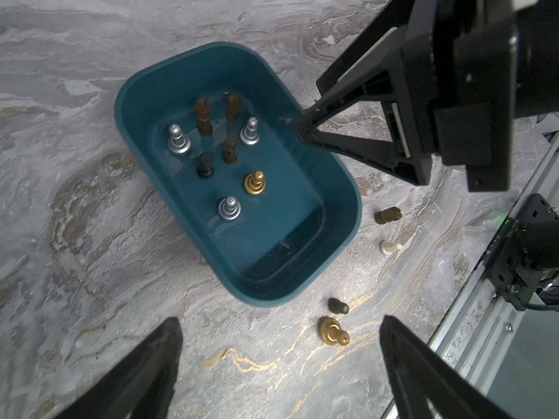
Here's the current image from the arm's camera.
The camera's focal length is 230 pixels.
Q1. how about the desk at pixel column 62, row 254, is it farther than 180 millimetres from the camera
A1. Yep.

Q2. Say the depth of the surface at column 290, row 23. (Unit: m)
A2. About 0.357 metres.

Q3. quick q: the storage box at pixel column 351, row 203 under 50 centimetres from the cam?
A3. Yep.

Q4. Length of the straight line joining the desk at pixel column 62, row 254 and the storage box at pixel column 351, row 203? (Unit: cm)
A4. About 28.7 centimetres.

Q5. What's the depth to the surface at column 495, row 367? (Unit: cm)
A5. About 30.5 centimetres.

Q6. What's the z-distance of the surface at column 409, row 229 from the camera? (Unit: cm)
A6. About 32.7 centimetres.

